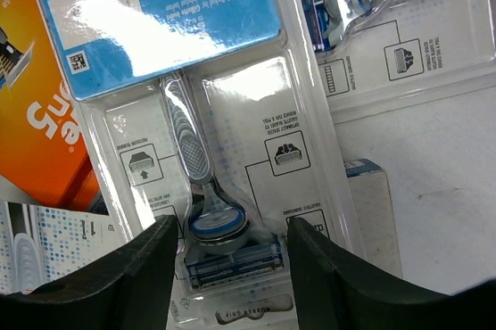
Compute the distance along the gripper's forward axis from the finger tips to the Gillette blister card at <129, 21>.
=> approximately 40 mm
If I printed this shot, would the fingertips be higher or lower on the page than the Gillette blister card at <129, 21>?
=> lower
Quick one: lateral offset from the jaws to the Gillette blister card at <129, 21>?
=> 34 mm left
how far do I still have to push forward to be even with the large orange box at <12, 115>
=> approximately 48 mm
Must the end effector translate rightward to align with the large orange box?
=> no
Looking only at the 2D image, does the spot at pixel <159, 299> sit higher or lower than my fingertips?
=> lower
